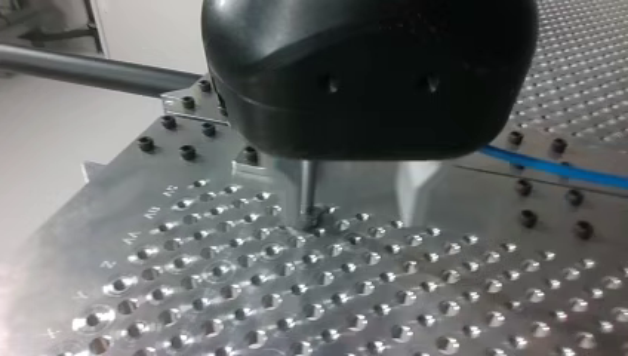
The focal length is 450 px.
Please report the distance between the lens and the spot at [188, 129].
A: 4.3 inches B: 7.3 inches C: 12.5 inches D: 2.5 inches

C

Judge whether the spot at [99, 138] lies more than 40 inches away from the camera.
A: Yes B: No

A

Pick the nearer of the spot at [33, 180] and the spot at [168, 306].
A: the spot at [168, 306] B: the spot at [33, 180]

A

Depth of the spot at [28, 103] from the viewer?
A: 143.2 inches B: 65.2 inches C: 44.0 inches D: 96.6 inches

B

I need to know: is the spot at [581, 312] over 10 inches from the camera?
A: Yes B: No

B

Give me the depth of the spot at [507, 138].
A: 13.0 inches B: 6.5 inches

A

